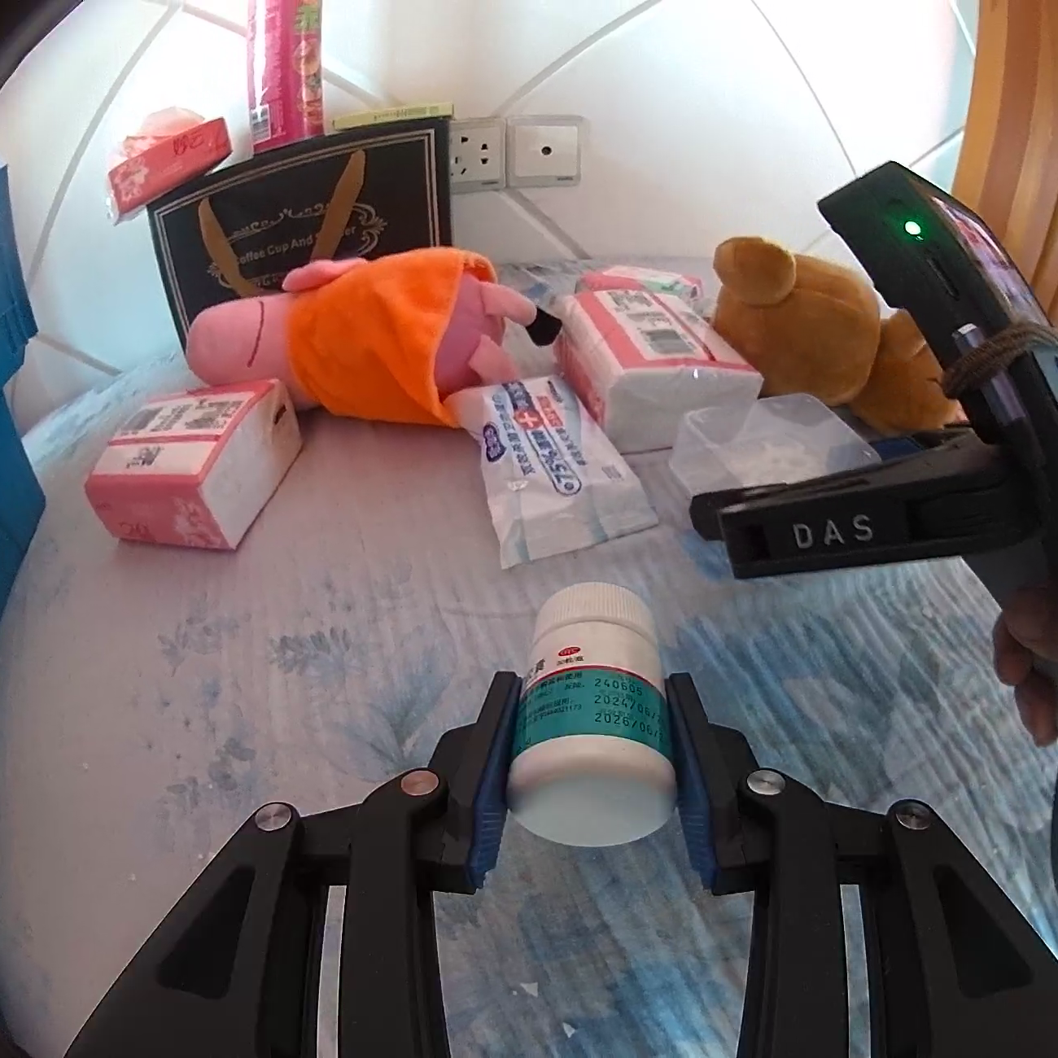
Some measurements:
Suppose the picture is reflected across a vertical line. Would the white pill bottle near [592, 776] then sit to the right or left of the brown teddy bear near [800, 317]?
Right
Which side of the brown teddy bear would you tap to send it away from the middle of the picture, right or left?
Left
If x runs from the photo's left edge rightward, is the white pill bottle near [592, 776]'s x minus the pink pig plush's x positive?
Yes
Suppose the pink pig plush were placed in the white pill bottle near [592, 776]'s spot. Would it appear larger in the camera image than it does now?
Yes
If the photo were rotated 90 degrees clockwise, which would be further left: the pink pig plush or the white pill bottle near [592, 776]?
The white pill bottle
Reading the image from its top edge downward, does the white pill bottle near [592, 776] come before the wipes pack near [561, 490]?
No
